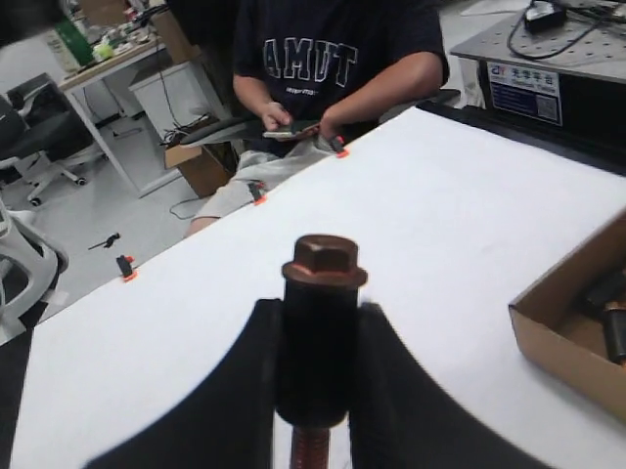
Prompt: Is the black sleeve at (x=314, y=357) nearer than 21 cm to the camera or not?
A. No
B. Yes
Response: B

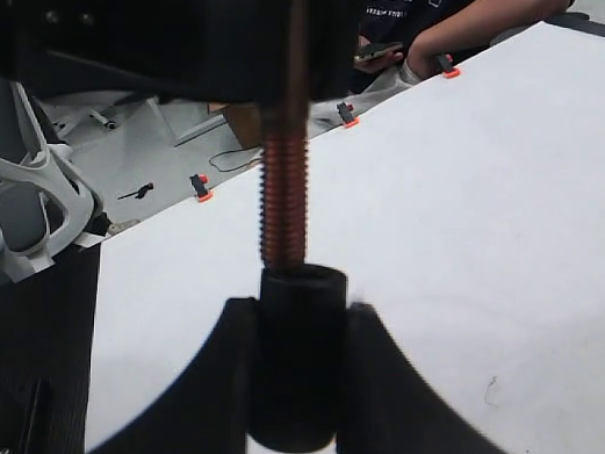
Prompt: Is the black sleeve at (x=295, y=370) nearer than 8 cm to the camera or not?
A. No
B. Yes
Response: A

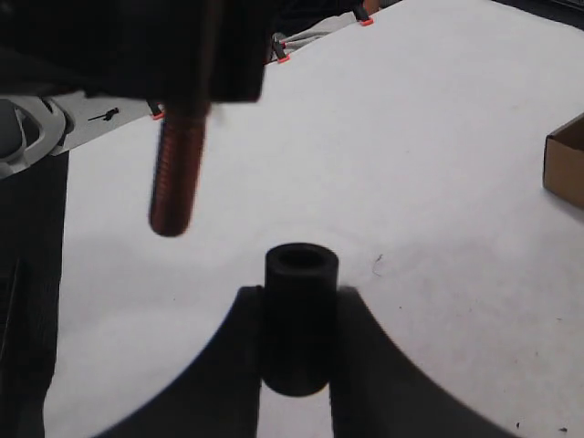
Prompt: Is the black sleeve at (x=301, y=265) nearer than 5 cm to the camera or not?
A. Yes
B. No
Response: B

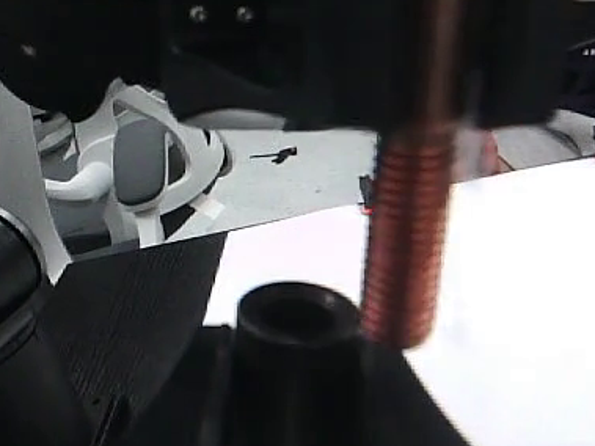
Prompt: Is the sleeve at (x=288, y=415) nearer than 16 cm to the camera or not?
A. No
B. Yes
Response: B

